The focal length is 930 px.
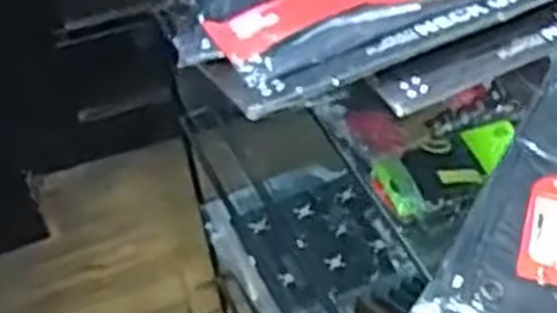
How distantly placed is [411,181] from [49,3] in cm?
105.2

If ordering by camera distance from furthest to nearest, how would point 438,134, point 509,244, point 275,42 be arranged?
point 438,134 > point 275,42 > point 509,244

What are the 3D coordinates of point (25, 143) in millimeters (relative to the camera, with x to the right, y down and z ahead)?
(-506, -23, 1979)

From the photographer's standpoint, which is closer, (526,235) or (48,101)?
(526,235)

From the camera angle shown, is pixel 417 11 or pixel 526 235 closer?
pixel 526 235

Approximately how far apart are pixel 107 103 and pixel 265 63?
1.499 metres

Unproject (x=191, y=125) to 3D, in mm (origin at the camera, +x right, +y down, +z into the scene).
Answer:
(-113, -40, 1256)

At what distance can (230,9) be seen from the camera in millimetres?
613

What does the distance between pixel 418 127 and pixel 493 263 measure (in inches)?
24.71

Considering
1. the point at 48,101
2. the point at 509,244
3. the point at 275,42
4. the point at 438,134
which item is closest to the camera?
the point at 509,244

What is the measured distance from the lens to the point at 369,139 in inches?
42.61

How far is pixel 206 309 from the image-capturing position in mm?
1764

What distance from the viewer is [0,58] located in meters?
1.850

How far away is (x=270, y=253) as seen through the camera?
1.241 meters

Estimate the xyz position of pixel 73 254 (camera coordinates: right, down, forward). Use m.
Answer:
(-0.435, 0.213, 2.066)

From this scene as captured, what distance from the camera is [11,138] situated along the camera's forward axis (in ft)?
6.403

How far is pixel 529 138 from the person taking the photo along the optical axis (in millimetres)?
523

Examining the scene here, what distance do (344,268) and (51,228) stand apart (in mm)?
1023

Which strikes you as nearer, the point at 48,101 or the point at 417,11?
the point at 417,11

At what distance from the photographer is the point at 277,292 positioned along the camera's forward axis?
1190 millimetres

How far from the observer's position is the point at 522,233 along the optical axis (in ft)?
1.546

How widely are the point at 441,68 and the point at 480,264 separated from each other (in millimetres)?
168

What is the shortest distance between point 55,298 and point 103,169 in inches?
11.61
